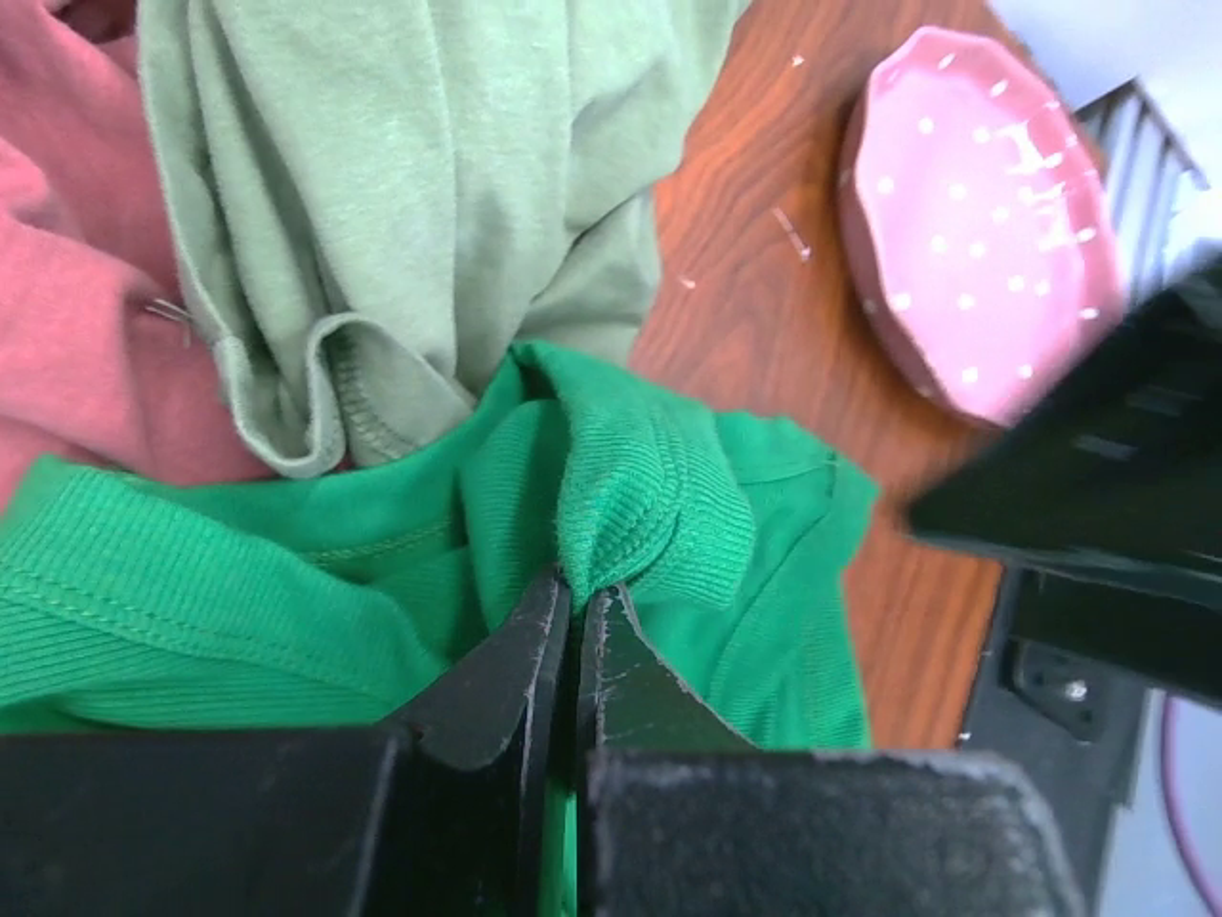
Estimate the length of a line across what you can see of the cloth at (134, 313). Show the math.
Real span ≈ 8.1 cm
Endpoints: (134, 48), (134, 469)
Span in the image = 469 - 48 = 421 px
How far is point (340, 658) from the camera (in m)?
0.155
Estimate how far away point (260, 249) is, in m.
0.146
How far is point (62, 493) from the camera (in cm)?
12.9
